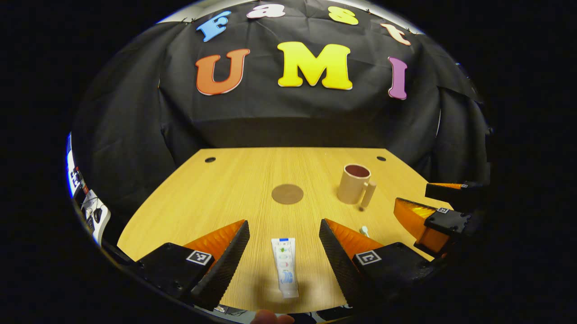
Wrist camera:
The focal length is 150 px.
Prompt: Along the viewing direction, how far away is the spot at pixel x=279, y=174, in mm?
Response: About 476 mm

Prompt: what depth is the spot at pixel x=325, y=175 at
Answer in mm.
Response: About 475 mm

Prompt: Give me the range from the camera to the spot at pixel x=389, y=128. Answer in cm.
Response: About 62.0 cm

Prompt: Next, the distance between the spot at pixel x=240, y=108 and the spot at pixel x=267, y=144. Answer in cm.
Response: About 23.5 cm

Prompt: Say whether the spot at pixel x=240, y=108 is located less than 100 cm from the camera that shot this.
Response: Yes

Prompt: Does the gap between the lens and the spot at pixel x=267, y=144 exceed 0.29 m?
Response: Yes

